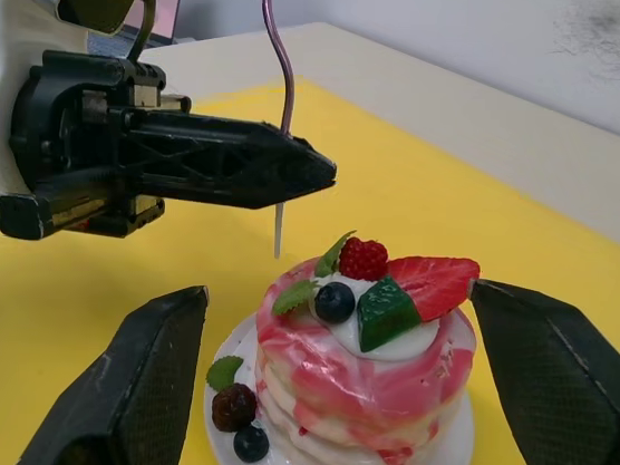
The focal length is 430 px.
How wide does the hand have to open to take the raspberry seen at (364, 259)?
roughly 1.7 cm
Find the depth of the strawberry seen at (435, 281).
roughly 15.4 cm
How far from the camera would you say the cake is?
roughly 14.5 cm
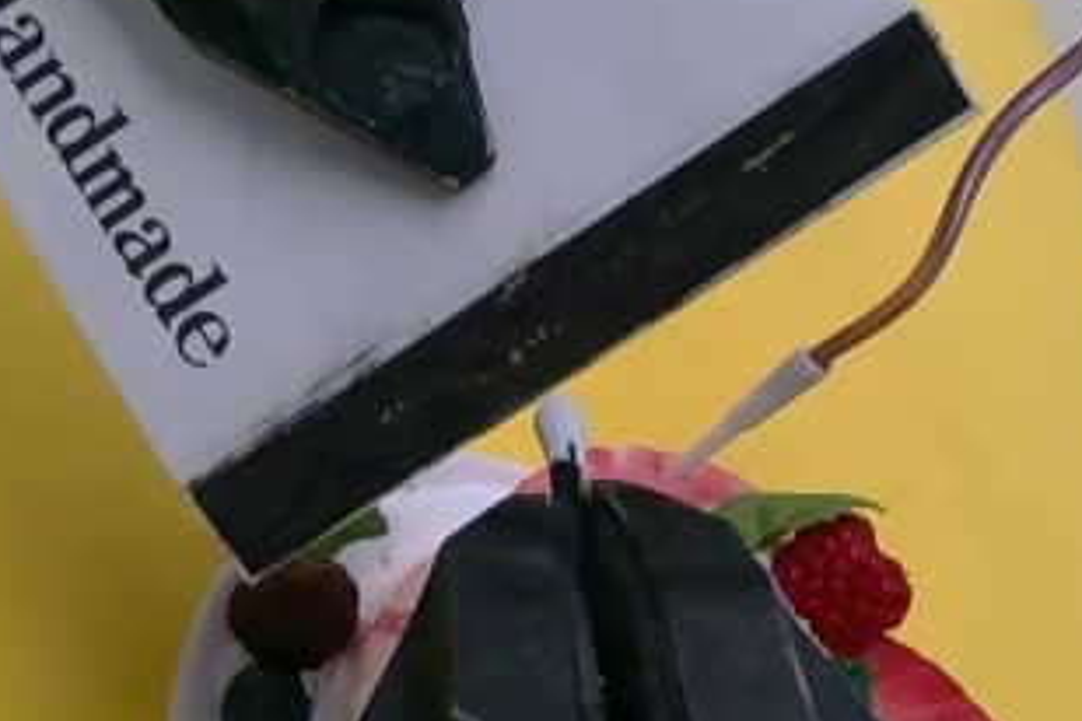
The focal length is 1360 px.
How wide does the hand have to open to take the black strip seen at (891, 96)?
roughly 1.0 cm
Find the depth of the black strip seen at (891, 96).
roughly 12.5 cm
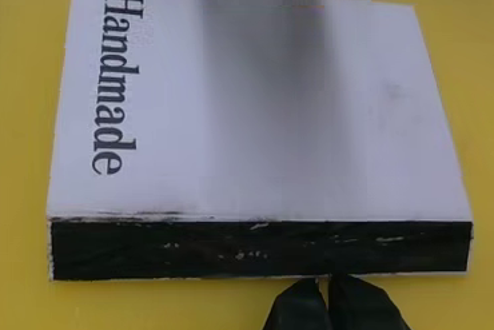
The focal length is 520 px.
Find the depth of the black strip seen at (87, 250).
roughly 9.2 cm
